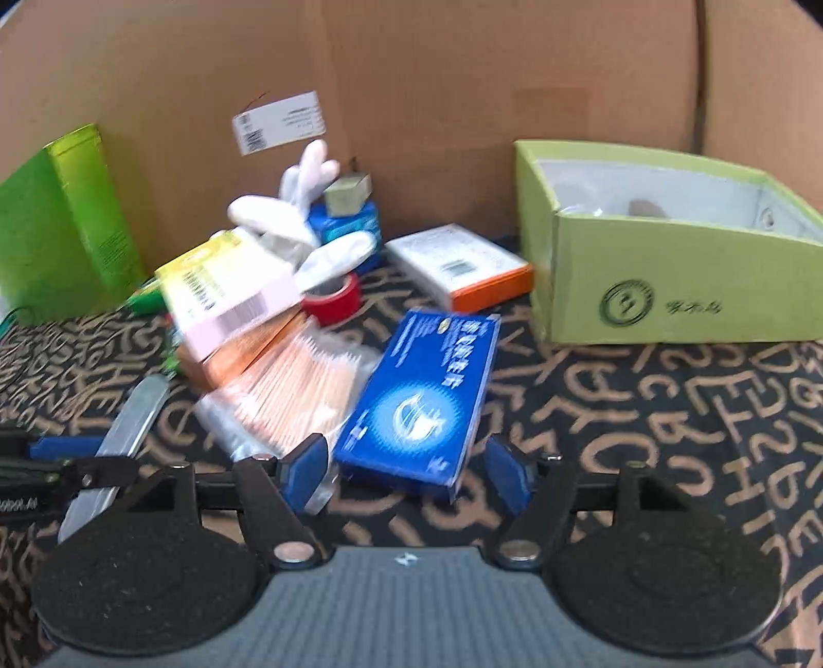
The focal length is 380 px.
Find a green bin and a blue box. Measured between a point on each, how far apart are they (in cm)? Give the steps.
Green bin: at (663, 287), depth ≈ 18.0 cm
Blue box: at (422, 395), depth ≈ 18.1 cm
Difference in the image plane ≈ 15.1 cm
Depth difference = 18.1 - 18.0 = 0.1 cm
Straight-line distance = sqrt(difference in the image plane^2 + depth difference^2) = sqrt(15.1^2 + 0.1^2) = 15.1 cm
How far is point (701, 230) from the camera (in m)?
0.150
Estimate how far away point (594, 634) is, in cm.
3.5
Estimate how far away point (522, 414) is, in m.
0.189
